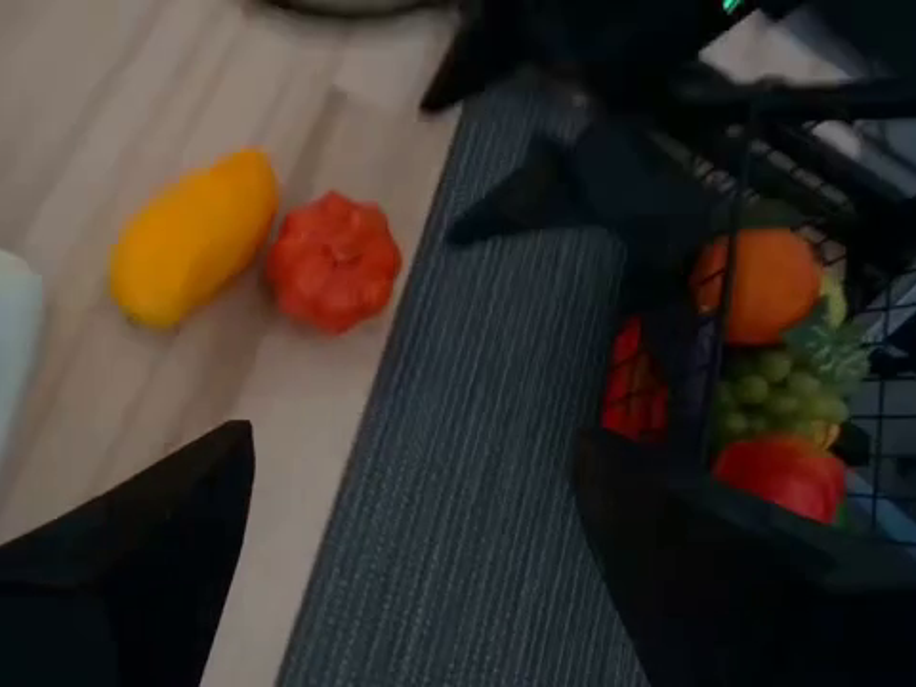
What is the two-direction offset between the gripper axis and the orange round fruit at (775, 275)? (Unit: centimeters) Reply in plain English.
The sideways and vertical offset from the gripper's axis to the orange round fruit at (775, 275) is 23.4 cm right and 2.8 cm down.

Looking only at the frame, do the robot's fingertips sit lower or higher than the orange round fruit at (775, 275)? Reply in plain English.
The robot's fingertips are lower in the frame.

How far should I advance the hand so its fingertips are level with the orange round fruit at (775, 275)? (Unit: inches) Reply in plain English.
In the pointing direction, the distance still to close between the jaws and the orange round fruit at (775, 275) is 10.4 in.

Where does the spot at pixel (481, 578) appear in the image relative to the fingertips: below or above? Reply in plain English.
The spot at pixel (481, 578) appears below the fingertips in the image.

